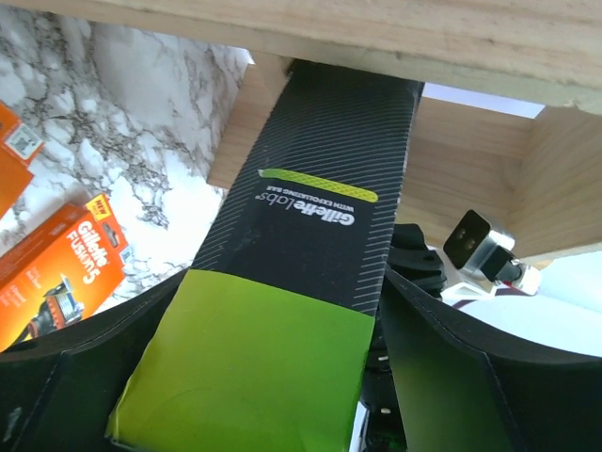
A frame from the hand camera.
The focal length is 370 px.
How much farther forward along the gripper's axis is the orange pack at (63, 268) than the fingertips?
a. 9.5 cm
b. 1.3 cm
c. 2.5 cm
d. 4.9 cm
a. 9.5 cm

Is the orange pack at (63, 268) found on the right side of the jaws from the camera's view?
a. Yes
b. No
b. No

